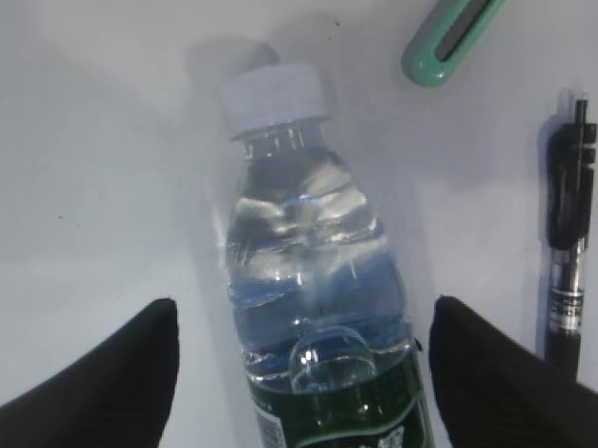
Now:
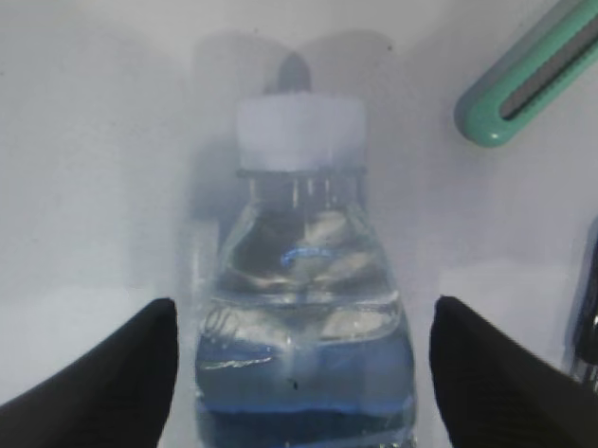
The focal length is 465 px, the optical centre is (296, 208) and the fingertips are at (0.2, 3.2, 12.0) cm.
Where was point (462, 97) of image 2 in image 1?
[405, 51]
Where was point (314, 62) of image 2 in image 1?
[281, 48]
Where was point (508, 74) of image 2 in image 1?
[436, 26]
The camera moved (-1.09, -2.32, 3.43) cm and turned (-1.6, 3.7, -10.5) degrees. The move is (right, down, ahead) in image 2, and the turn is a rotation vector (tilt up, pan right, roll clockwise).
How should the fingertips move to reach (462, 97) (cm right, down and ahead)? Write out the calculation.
Same point in image 1: (405, 51)
Lens distortion: small
With the camera's turn undone = (405, 51) rotated by (1.6, -3.7, 10.5) degrees = (402, 59)
Disparity in x = 402 - 462 = -60 px
Pixels from centre = 402 - 296 = 106 px
Depth = (focal length * move right - pixels from centre * move ahead) / disparity = (465 * (-1.09) - 106 * 3.43) / (-60) = (-506.85 - 363.58) / (-60) = -870.43 / (-60) = 14.5 cm
Right of the camera = (x - centre x) * depth / focal length = (462 - 296) * 14.5 / 465 = 5.2 cm
Down from the camera = (y - centre y) * depth / focal length = (97 - 208) * 14.5 / 465 = -3.5 cm
From the fingertips = (right, down, depth) - fingertips = (5.2, -3.5, 14.5) - (0.2, 3.2, 12.0) = (5.0, -6.7, 2.5) cm
Would the fingertips close on that exact spot? no
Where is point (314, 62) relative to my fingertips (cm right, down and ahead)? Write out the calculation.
Same point in image 1: (281, 48)
Lens distortion: small
With the camera's turn undone = (281, 48) rotated by (1.6, -3.7, 10.5) degrees = (282, 30)
Disparity in x = 282 - 314 = -32 px
Pixels from centre = 282 - 296 = -14 px
Depth = (focal length * move right - pixels from centre * move ahead) / disparity = (465 * (-1.09) - (-14) * 3.43) / (-32) = (-506.85 - (-48.02)) / (-32) = -458.83 / (-32) = 14.3 cm
Right of the camera = (x - centre x) * depth / focal length = (314 - 296) * 14.3 / 465 = 0.6 cm
Down from the camera = (y - centre y) * depth / focal length = (62 - 208) * 14.3 / 465 = -4.5 cm
From the fingertips = (right, down, depth) - fingertips = (0.6, -4.5, 14.3) - (0.2, 3.2, 12.0) = (0.4, -7.7, 2.3) cm
Would the fingertips close on that exact spot? no
